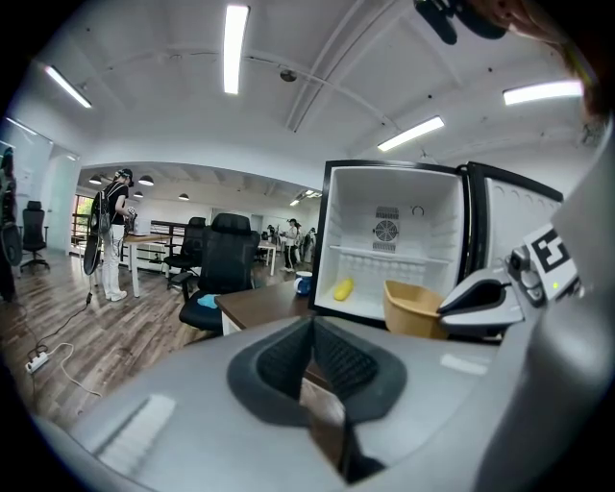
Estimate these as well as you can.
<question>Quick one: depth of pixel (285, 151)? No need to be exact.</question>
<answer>Maybe 286 cm.</answer>
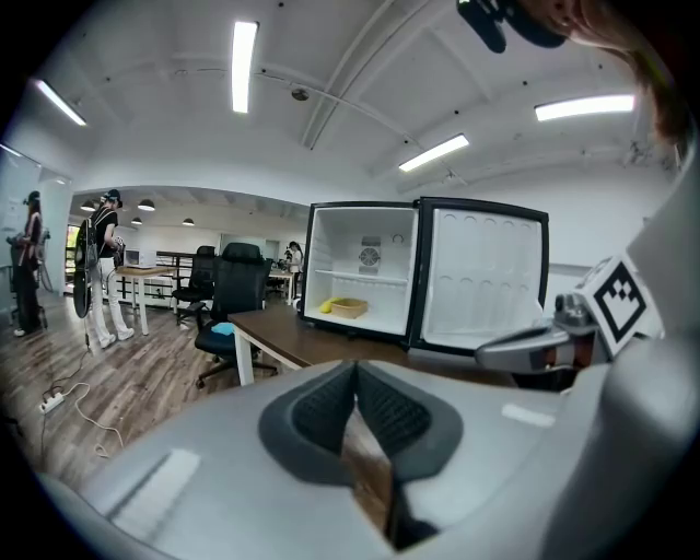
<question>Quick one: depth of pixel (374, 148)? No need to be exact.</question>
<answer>Maybe 281 cm.</answer>
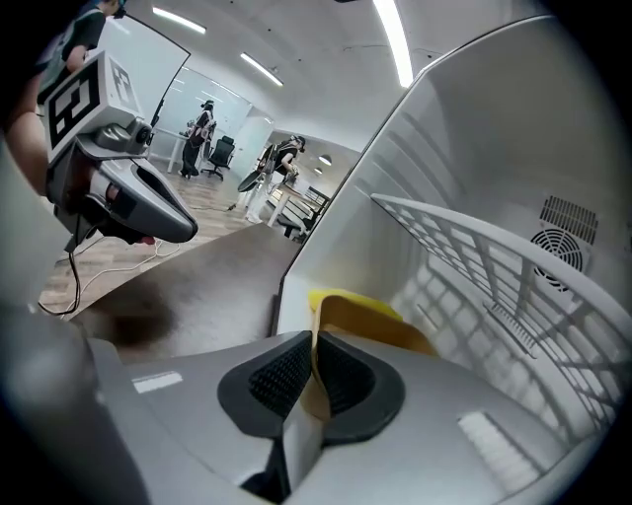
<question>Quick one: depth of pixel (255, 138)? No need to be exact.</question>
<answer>Maybe 356 cm.</answer>
